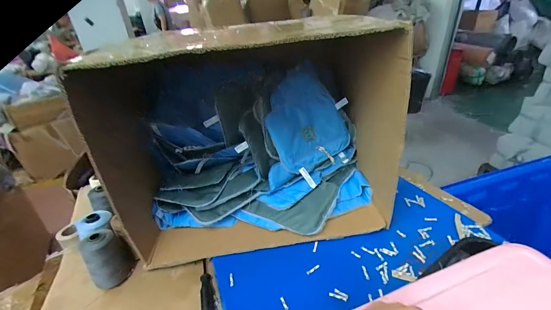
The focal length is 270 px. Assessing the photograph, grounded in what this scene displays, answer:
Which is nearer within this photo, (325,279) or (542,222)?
(325,279)

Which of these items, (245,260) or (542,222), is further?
(542,222)

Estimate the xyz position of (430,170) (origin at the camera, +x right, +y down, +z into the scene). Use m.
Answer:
(1.079, 0.107, 1.873)

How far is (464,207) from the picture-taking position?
0.68 meters

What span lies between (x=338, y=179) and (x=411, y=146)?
1.45 meters

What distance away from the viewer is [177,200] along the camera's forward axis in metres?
0.64

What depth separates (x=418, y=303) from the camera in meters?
0.32

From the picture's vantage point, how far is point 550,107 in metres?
1.45

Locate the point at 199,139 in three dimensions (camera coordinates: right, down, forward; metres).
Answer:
(-0.195, -0.039, 0.690)

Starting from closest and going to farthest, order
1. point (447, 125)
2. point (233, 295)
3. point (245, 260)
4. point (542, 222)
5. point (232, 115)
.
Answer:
point (233, 295), point (245, 260), point (232, 115), point (542, 222), point (447, 125)

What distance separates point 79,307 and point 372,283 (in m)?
0.54

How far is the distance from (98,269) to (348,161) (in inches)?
24.14

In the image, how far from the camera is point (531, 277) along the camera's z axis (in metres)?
0.32

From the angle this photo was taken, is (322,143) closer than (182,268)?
No

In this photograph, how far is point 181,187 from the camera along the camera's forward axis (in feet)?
2.13

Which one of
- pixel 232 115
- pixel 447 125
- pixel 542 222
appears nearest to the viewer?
pixel 232 115

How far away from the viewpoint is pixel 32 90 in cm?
182.8

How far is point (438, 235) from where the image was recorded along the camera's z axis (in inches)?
22.52

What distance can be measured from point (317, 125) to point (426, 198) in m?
0.33

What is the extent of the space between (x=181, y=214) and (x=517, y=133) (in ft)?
6.44

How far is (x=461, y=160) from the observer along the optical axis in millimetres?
1787

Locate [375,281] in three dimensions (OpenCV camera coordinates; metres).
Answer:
(0.184, 0.235, 0.498)

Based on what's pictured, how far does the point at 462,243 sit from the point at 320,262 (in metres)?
0.25
